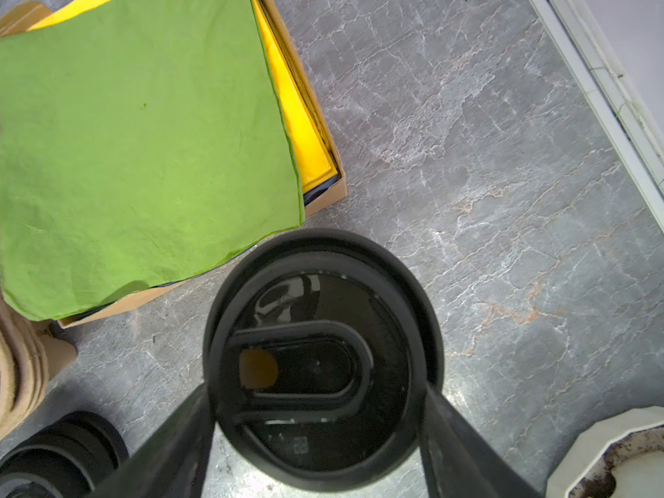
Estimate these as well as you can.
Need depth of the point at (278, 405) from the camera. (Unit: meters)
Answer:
About 0.097 meters
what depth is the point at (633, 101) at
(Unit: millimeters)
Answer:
About 210 millimeters
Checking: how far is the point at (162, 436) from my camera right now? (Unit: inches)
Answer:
About 2.9 inches
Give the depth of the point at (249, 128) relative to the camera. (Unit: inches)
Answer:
About 7.0 inches
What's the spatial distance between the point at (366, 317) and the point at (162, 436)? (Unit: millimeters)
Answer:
About 67 millimeters
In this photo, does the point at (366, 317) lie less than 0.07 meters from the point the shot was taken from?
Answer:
No
